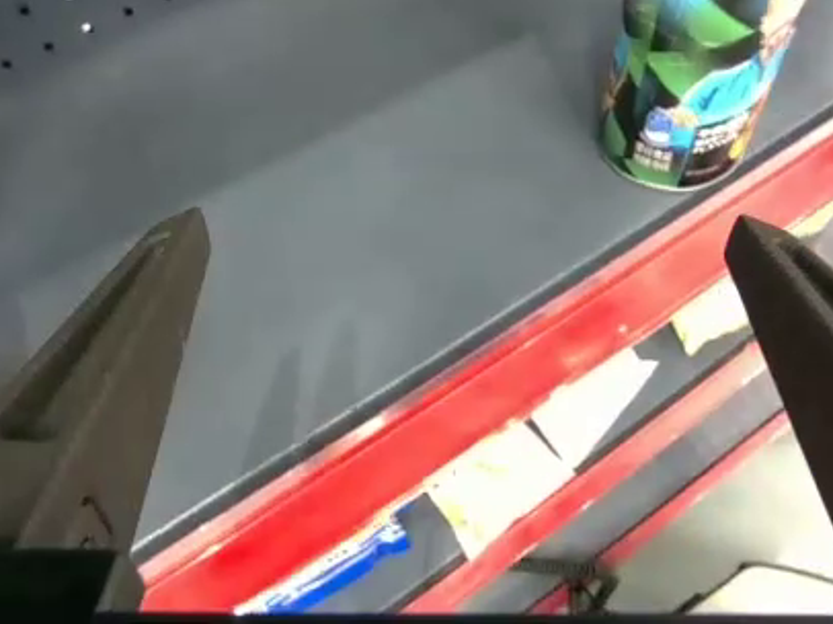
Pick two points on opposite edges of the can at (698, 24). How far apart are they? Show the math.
True size ~ 6.1 cm
Edge pixels: (624, 10), (789, 43)
Size in pixels = sqrt((789 - 624)**2 + (43 - 10)**2) = 168 px
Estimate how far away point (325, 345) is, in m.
0.271
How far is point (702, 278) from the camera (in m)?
0.305
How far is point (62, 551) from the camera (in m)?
0.065
